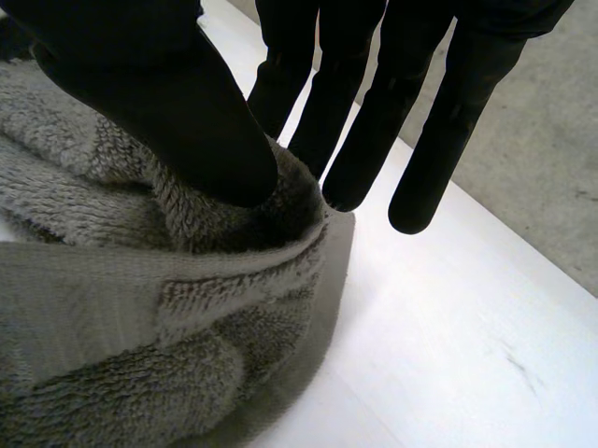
Prompt: Depth order question: does point (451, 282) come after point (269, 99) going away from the camera? Return a boolean.
Response: true

Prompt: I'm trying to figure out if point (533, 372) or point (361, 173) is closer to the camera. Which?
Response: point (361, 173)

Prompt: Would you say point (382, 312) or point (473, 325) is farther from the camera?
Response: point (473, 325)

Prompt: How far is point (545, 37) from where the picture was taken (cm)? Roughly is fine.
Response: 53

Prompt: Please compute the straight-line distance between point (451, 282) and point (545, 37). [cm] Roughly is fine.
Response: 44

